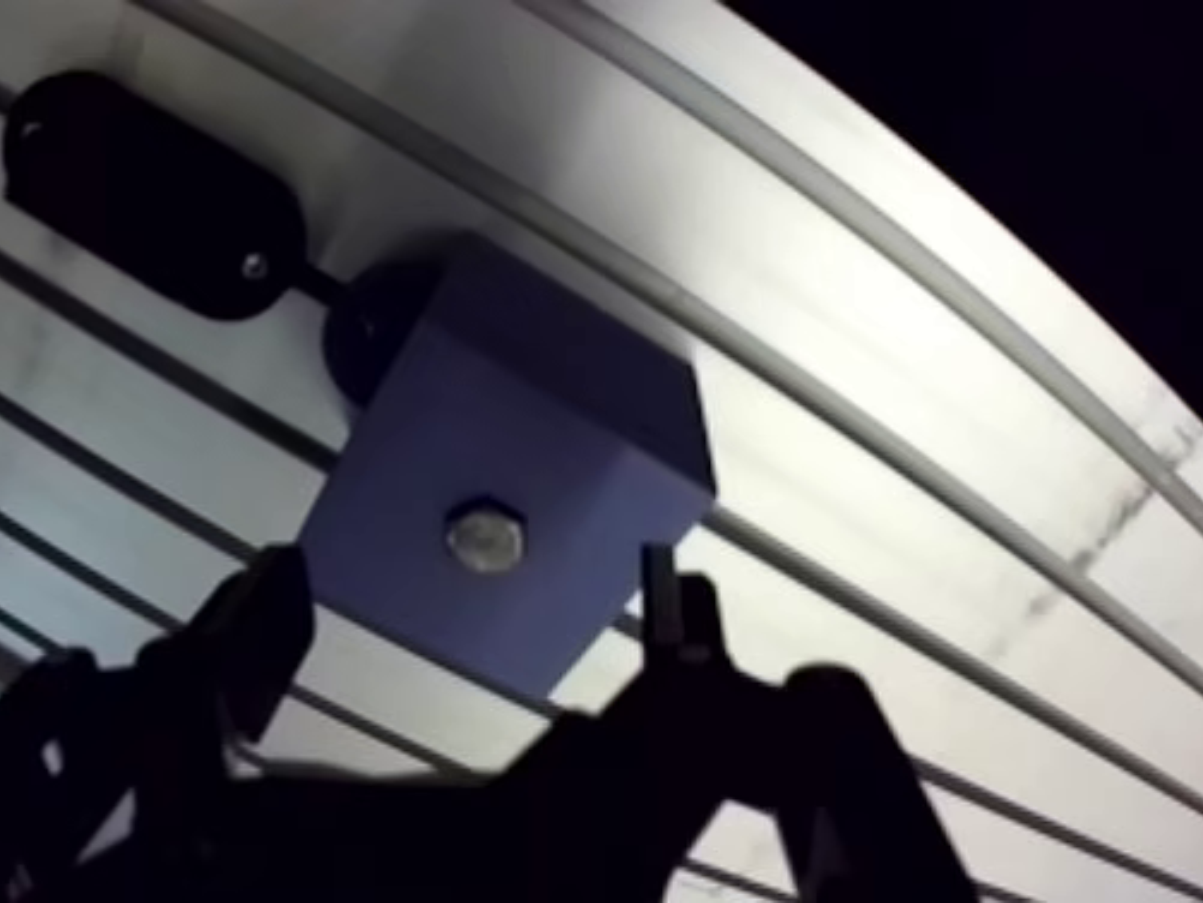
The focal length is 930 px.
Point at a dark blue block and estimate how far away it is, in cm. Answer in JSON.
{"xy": [534, 409], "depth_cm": 18.9}
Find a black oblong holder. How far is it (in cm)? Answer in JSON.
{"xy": [130, 183], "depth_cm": 21.5}
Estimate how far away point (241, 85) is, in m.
0.216
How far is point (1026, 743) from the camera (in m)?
0.343
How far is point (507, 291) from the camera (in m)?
0.218
